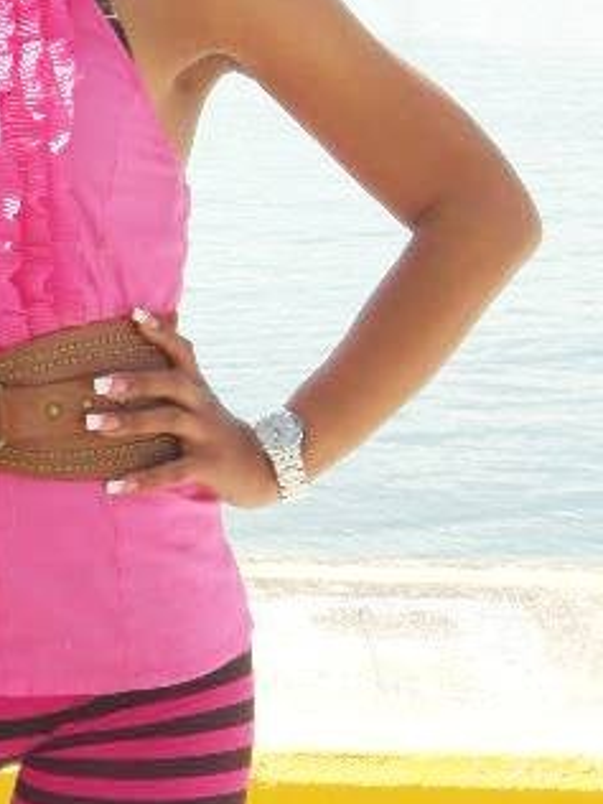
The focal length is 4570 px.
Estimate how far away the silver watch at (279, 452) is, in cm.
334.0
